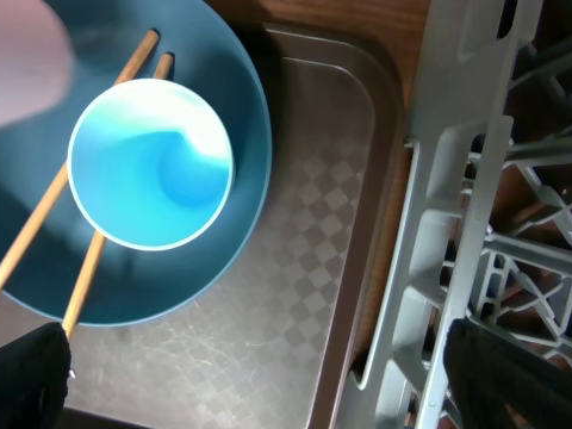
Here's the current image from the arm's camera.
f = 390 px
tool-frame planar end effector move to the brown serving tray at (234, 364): Left by 1.0 centimetres / down by 13.6 centimetres
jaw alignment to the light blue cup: Left by 6.4 centimetres / up by 0.6 centimetres
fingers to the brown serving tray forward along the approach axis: 12.8 centimetres
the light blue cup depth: 24.8 centimetres
